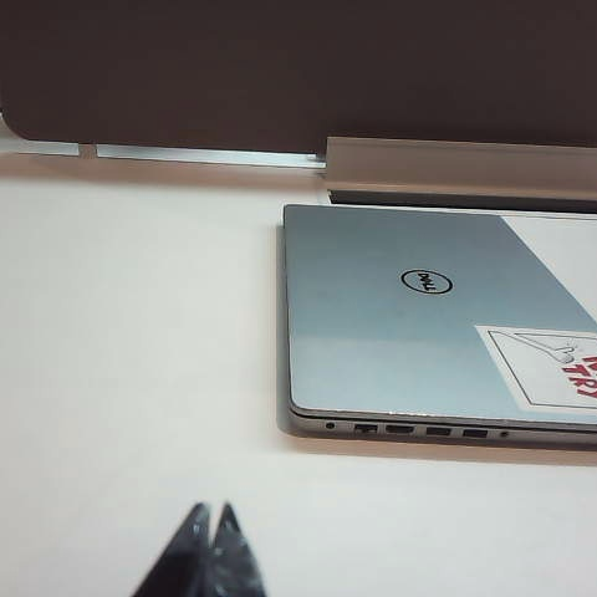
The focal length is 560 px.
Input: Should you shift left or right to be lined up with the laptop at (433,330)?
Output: Right, that's it.
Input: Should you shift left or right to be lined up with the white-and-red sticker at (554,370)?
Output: Right, that's it.
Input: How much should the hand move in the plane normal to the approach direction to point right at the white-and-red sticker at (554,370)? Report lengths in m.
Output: It's 0.188 m right and 0.134 m down in the gripper's frame.
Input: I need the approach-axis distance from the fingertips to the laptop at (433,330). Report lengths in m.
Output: 0.270 m in the pointing direction.
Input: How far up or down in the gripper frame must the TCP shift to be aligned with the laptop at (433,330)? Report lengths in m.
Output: The up/down offset of the laptop at (433,330) from the tool axis, in the gripper frame, is 0.129 m down.
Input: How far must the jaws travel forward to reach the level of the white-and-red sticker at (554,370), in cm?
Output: Something like 23.0 cm.
